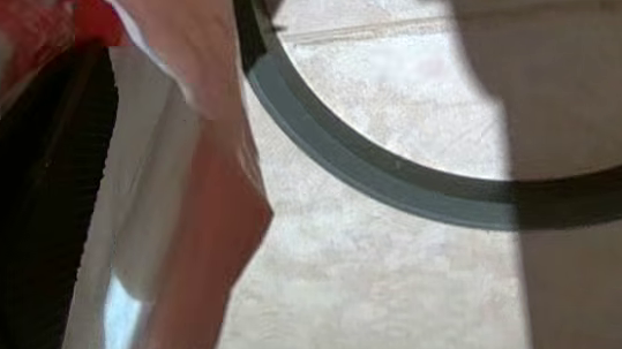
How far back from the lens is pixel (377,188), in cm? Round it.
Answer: 35 cm
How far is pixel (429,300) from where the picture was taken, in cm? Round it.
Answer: 42 cm
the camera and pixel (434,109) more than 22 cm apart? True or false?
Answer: True
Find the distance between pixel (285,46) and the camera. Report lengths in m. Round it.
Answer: 0.32 m
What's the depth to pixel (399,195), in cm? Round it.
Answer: 35 cm
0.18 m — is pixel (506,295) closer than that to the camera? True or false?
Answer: False
